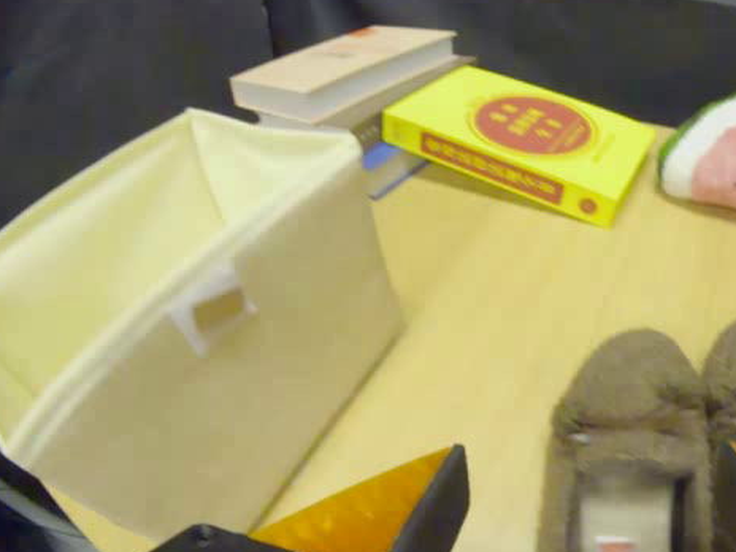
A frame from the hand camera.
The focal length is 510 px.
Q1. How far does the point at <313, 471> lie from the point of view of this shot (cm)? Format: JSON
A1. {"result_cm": 29.3}

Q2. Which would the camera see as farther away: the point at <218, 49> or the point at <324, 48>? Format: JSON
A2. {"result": "point at <218, 49>"}

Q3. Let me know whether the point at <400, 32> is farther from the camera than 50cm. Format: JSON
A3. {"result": true}

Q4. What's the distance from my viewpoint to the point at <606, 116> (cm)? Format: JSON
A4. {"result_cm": 50.5}

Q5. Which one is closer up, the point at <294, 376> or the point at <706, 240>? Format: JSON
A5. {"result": "point at <294, 376>"}

